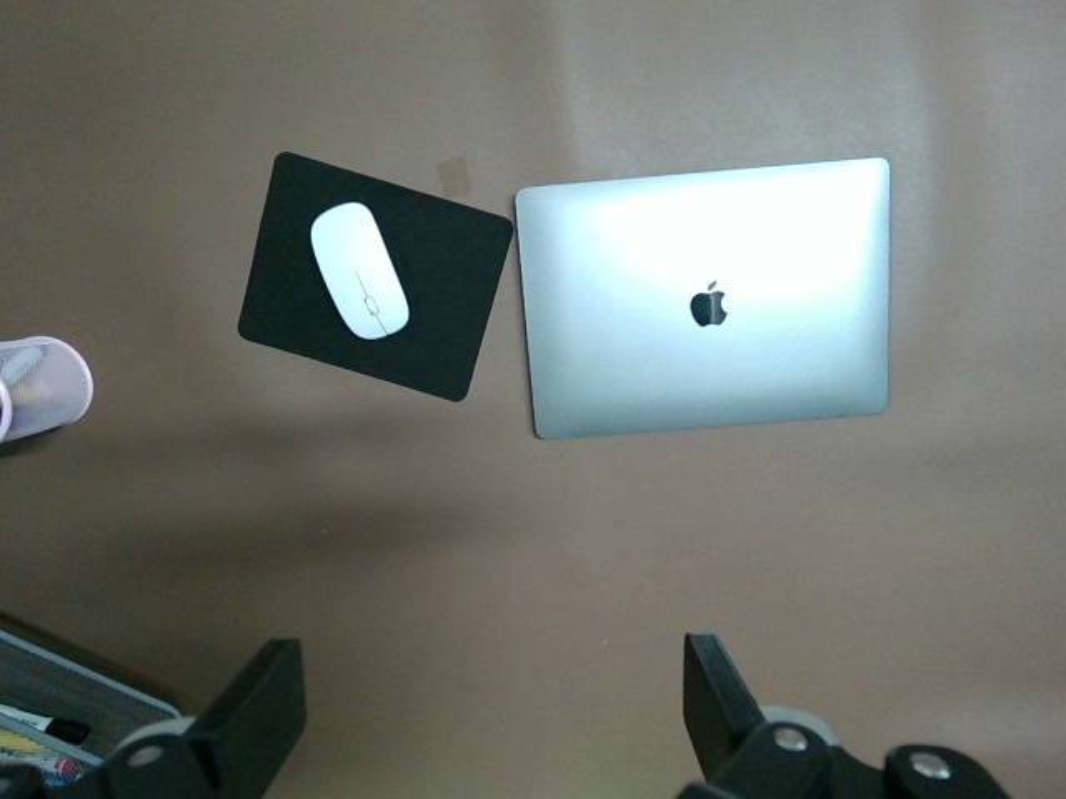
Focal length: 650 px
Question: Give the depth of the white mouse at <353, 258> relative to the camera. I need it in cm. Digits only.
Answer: 52.3

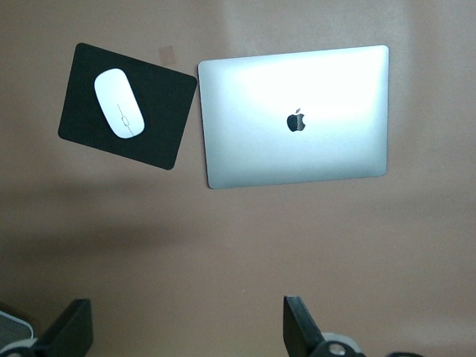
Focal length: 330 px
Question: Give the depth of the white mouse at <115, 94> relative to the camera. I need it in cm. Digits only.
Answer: 51.9

